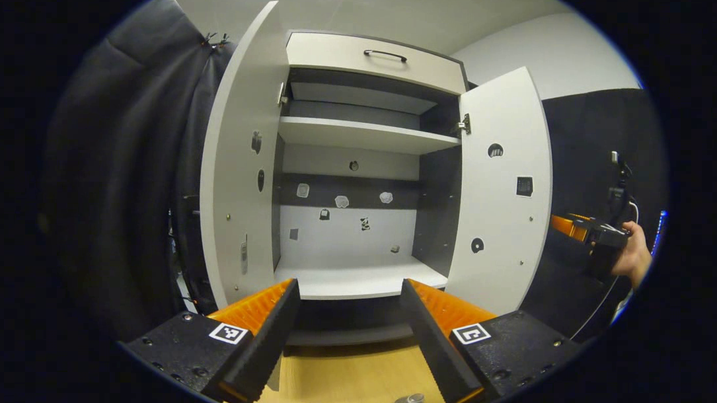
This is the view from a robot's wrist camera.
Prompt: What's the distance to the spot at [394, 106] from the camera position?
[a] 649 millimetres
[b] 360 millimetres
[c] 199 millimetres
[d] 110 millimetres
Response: [a]

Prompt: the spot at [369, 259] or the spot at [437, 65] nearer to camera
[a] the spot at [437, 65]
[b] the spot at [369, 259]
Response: [a]

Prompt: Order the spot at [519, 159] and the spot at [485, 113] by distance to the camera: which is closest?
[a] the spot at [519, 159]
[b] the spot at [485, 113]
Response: [a]

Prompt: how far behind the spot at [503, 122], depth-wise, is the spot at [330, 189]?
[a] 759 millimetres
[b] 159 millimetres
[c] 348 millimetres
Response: [c]

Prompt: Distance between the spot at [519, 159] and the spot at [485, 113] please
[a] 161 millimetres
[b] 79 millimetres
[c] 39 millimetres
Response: [a]

